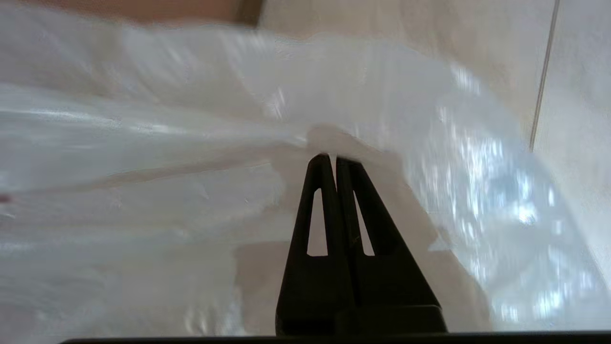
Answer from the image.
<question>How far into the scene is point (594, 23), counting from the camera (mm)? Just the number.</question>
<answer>256</answer>
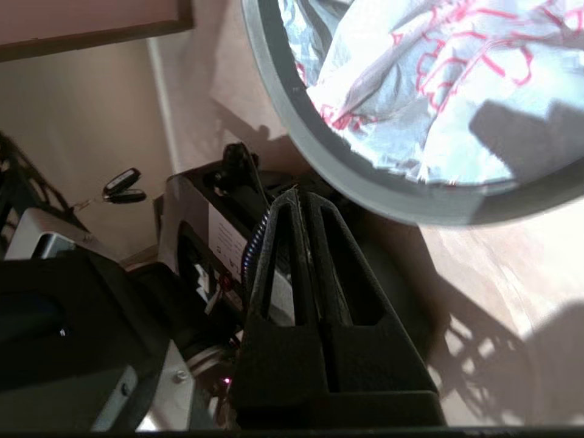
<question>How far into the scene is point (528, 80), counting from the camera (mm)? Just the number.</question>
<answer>174</answer>
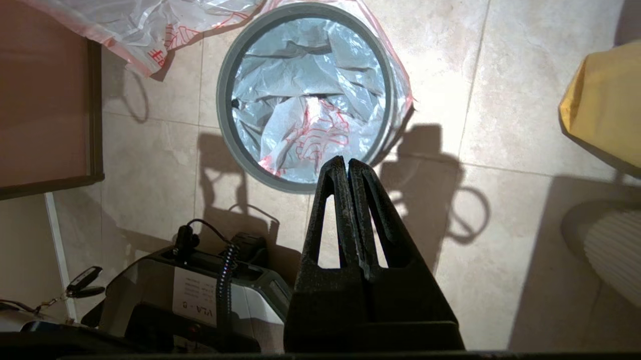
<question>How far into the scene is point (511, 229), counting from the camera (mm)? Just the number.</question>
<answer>648</answer>
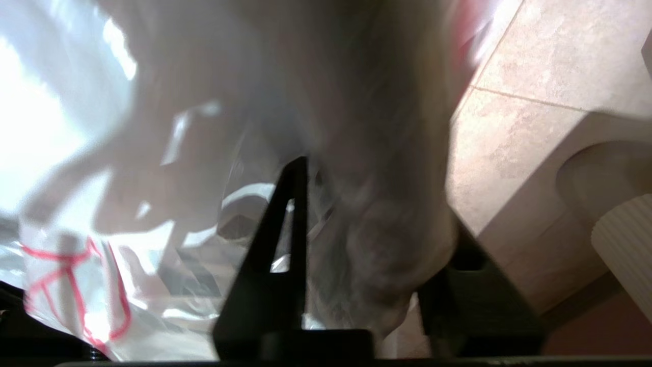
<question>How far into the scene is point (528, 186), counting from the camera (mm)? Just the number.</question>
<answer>533</answer>
